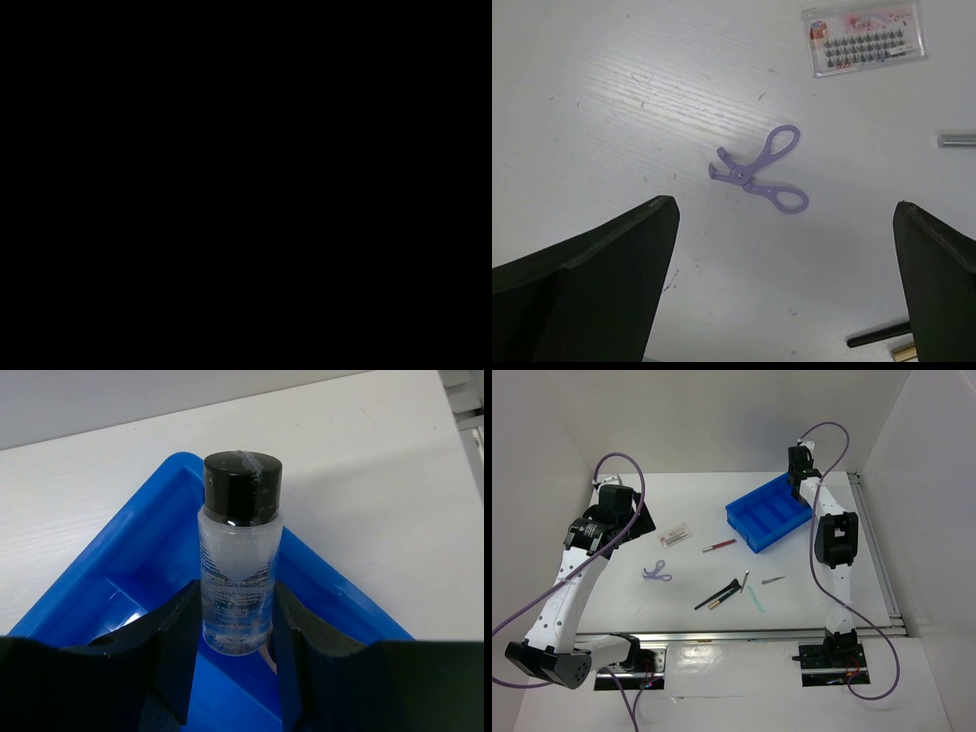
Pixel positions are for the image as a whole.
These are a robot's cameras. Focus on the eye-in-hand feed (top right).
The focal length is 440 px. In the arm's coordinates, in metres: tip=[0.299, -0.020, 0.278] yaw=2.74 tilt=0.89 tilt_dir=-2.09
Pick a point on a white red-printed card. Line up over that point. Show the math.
White red-printed card: at (864, 35)
Where the gripper would land: (752, 177)
Error right in the image ~ 0.107 m
Error up in the image ~ 0.138 m
Image right, in the arm's axes = (cos(yaw), sin(yaw)) = (cos(2.74), sin(2.74)) = (-0.920, 0.391)
Image up, in the arm's axes = (-sin(yaw), cos(yaw)) = (-0.391, -0.920)
Move = error right * image right + error up * image up = 0.107 * (-0.920, 0.391) + 0.138 * (-0.391, -0.920) = (-0.152, -0.085) m
New position = tip + move = (0.299, -0.020) + (-0.152, -0.085) = (0.147, -0.105) m
Distance to move = sqrt((-0.152)**2 + (-0.085)**2) = 0.174 m
Lined up before moving (within 0.02 m)? 0.174 >= 0.02, so no
